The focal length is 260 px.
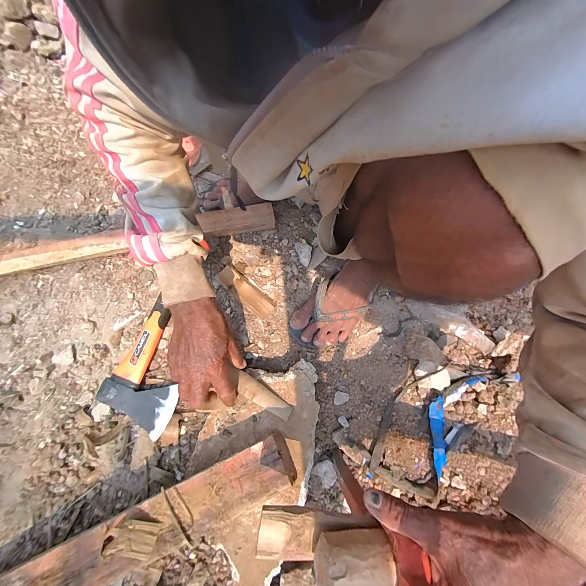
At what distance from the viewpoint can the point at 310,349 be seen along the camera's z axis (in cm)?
51.1

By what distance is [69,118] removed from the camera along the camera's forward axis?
850mm

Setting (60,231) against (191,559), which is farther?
(60,231)

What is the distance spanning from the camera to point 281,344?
0.514m

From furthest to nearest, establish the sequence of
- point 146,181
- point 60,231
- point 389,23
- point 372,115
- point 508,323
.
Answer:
point 60,231, point 508,323, point 146,181, point 372,115, point 389,23

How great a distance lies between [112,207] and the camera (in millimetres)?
664

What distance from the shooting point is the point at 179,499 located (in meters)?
0.341

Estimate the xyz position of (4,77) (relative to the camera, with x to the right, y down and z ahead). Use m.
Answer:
(-1.027, -0.768, 0.943)

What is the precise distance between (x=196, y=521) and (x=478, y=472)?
0.432 m

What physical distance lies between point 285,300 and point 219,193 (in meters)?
0.313

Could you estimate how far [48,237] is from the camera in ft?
1.993

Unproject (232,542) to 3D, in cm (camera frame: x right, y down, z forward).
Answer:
(-8.3, 34.3, 36.4)

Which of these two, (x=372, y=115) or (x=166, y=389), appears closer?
(x=372, y=115)

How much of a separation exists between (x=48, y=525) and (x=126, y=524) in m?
0.210

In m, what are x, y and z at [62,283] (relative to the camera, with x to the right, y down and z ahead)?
(-0.491, -0.021, 0.564)

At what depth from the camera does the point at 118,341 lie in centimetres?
51.3

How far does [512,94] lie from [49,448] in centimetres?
69.0

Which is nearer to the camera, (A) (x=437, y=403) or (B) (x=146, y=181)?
(B) (x=146, y=181)

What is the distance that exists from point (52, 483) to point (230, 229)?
0.531m

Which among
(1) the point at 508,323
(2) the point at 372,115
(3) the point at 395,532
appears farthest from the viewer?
(1) the point at 508,323

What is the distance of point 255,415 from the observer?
0.417 metres

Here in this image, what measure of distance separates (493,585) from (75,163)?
112.3 cm

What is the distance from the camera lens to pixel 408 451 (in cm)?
43.9
